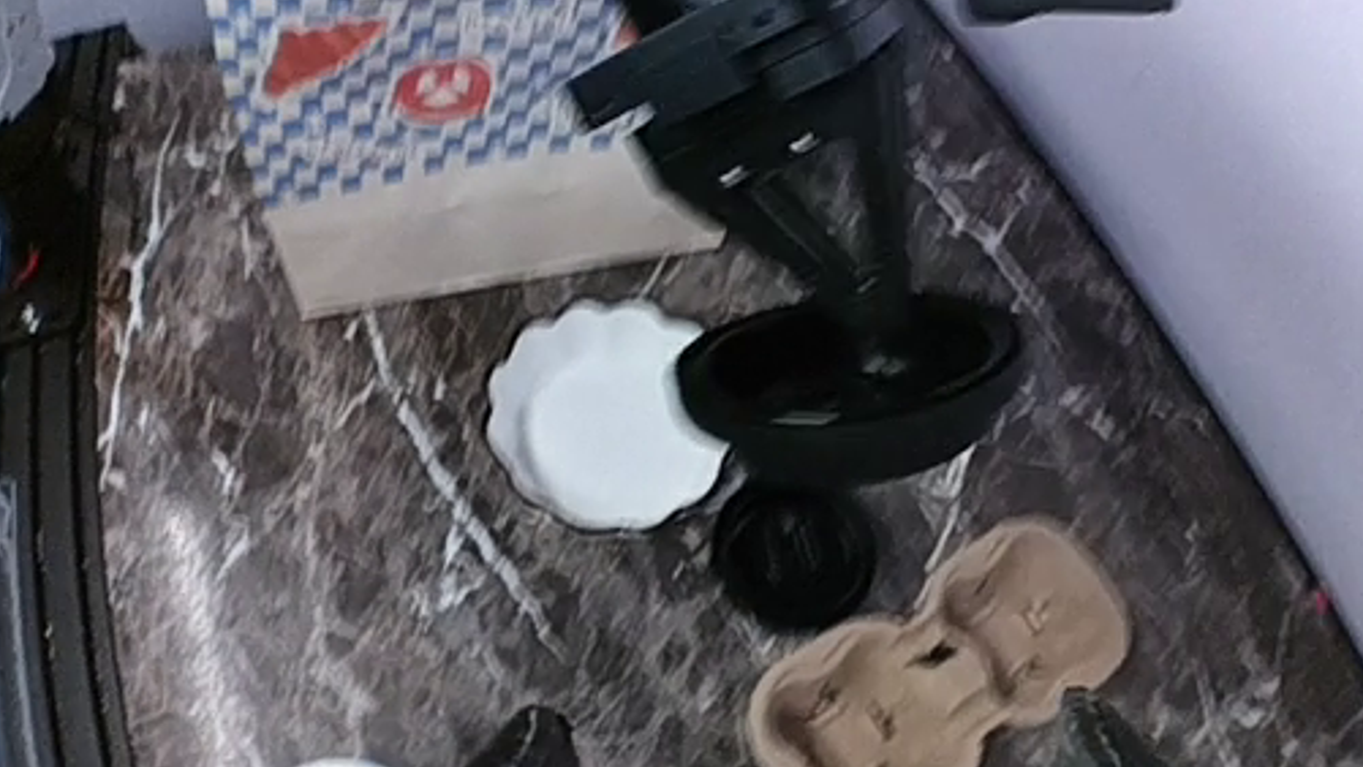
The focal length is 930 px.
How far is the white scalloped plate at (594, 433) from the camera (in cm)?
52.7
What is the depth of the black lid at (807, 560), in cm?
50.6
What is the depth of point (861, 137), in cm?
22.5
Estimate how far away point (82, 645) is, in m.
0.363
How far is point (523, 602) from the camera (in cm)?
45.2
